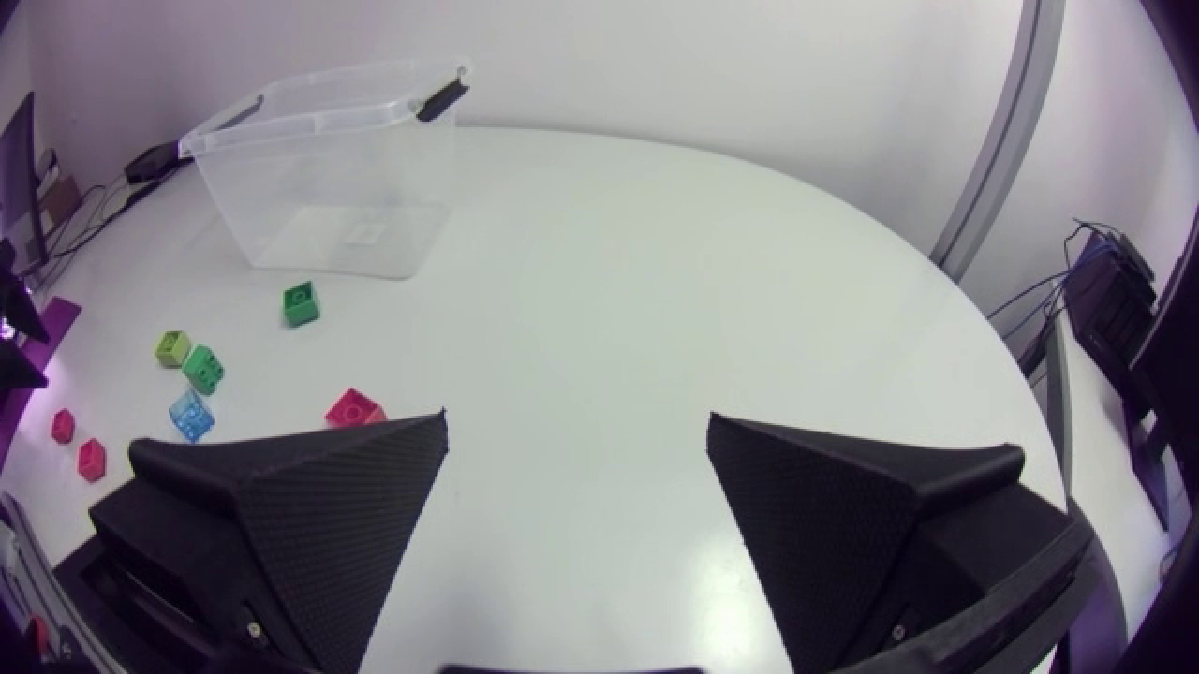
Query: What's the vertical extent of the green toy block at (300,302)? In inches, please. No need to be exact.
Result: ~1 inch
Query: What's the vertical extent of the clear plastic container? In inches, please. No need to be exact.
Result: ~7 inches
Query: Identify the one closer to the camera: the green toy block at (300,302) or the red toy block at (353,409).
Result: the red toy block
